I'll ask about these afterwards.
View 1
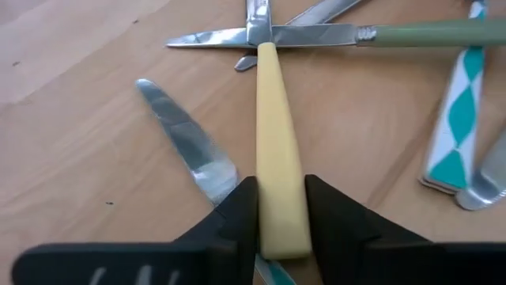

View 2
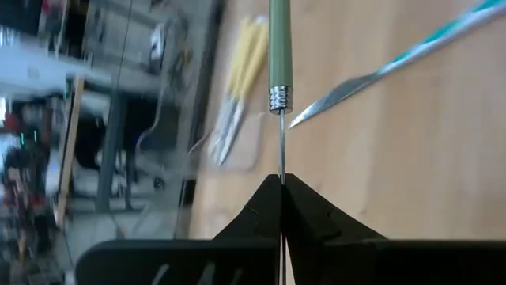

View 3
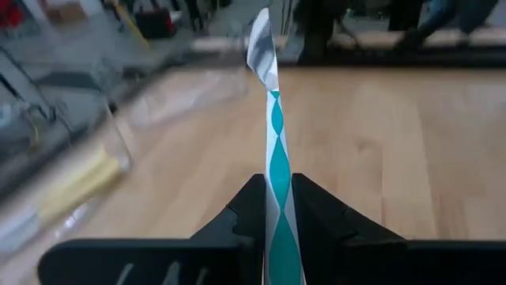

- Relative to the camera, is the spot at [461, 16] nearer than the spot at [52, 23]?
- Yep
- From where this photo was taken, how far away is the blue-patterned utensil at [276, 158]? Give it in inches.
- 3.9 inches
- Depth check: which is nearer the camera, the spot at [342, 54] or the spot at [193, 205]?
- The spot at [193, 205]
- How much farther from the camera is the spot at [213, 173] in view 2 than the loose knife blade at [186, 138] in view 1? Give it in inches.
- 11.9 inches
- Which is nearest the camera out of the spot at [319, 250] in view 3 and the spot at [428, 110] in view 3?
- The spot at [319, 250] in view 3
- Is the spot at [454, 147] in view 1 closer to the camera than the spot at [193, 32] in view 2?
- Yep
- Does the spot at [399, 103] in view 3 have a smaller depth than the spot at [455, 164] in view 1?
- Nope
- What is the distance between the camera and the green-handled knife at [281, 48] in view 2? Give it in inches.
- 4.1 inches
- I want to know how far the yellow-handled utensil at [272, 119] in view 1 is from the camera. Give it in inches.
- 4.1 inches
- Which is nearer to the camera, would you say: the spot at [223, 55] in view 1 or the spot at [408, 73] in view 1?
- The spot at [408, 73] in view 1
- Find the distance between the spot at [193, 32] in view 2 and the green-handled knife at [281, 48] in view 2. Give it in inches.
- 17.0 inches
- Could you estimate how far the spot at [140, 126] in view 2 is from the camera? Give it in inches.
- 93.0 inches
